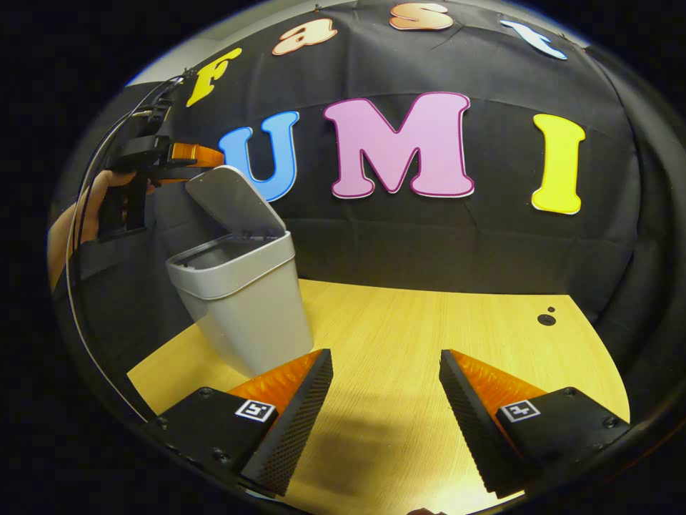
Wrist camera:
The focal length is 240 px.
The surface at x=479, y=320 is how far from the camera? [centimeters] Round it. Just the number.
54
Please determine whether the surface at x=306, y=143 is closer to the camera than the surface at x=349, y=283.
yes
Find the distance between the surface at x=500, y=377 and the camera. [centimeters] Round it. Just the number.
9
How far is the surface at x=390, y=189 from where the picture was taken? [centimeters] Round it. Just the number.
61
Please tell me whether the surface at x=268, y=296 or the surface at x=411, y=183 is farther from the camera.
surface at x=411, y=183
